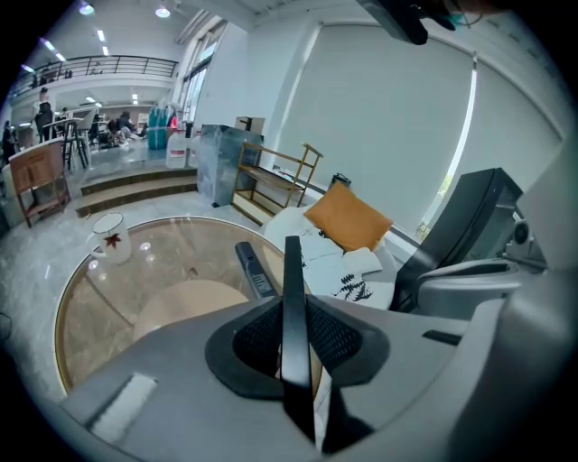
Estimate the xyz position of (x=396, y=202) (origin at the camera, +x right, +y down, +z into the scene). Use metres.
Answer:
(0.932, -0.252, 1.030)

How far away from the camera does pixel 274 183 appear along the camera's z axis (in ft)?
3.410

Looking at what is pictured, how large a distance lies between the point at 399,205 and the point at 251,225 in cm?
136.1

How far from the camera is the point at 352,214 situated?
2.941 ft

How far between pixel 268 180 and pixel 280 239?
54.0 centimetres

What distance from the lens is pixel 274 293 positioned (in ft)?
0.883

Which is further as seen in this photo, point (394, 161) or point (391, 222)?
point (394, 161)

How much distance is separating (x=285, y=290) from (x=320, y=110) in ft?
5.397

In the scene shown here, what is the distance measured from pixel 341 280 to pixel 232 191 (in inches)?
51.08

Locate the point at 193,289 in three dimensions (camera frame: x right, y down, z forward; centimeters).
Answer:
(-36.9, 22.2, 42.9)

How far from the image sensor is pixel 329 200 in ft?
3.172

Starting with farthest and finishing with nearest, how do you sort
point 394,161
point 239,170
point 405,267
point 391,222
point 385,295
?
point 239,170 → point 394,161 → point 391,222 → point 405,267 → point 385,295

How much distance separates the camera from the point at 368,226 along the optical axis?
0.854 m

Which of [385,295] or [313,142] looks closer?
[385,295]

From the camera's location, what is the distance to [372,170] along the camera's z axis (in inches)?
41.79

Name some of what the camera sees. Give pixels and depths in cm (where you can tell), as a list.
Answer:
- orange cushion (348, 218): 89.4 cm
- white mug (110, 239)
- dark remote control (253, 270): 30.2 cm

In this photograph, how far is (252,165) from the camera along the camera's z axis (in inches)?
53.76

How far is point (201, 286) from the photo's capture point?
1.483ft
